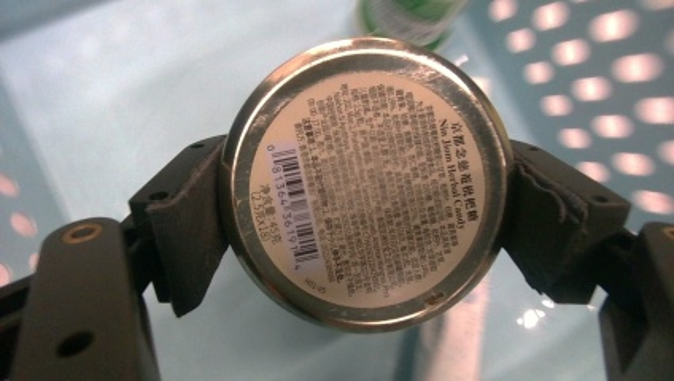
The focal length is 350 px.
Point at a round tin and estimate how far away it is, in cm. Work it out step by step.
Position in the image: (367, 156)
Endpoints: (223, 161), (504, 206)
Apparent size = sqrt((504 - 223)^2 + (206 - 161)^2) = 285 px
Physical size: about 6.2 cm
Distance from the camera = focal length * physical size / apparent size = 350 * 6.2 / 285 = 7.6 cm
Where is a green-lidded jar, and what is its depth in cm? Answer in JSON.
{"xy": [412, 21], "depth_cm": 12.1}
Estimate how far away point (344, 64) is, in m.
0.071
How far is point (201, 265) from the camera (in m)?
0.070
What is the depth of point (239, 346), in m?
0.136
